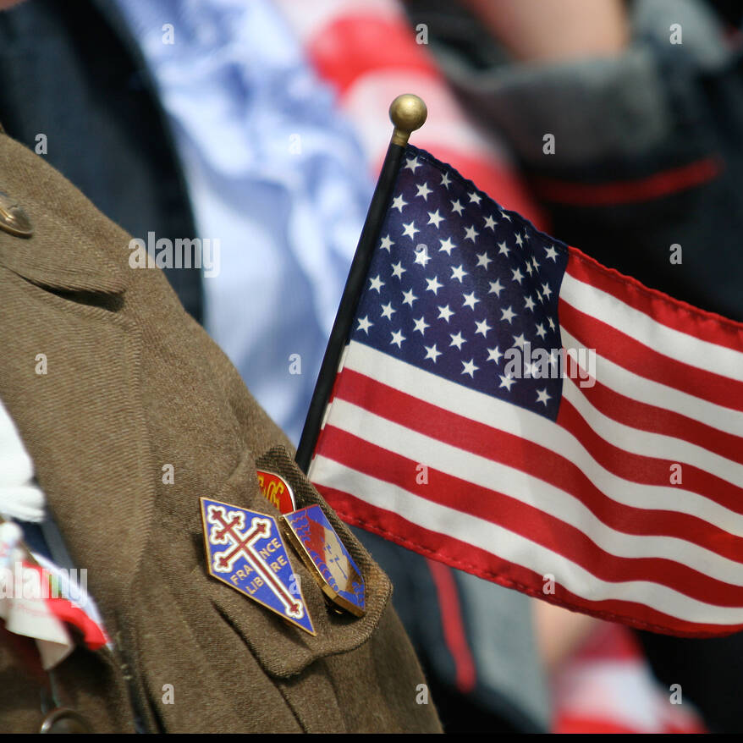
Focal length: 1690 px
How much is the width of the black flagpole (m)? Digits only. 0.004
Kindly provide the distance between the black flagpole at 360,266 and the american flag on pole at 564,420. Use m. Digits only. 0.076
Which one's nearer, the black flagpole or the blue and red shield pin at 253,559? blue and red shield pin
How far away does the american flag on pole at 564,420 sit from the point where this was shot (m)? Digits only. 0.502
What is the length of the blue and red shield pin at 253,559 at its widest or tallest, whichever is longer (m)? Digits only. 0.044
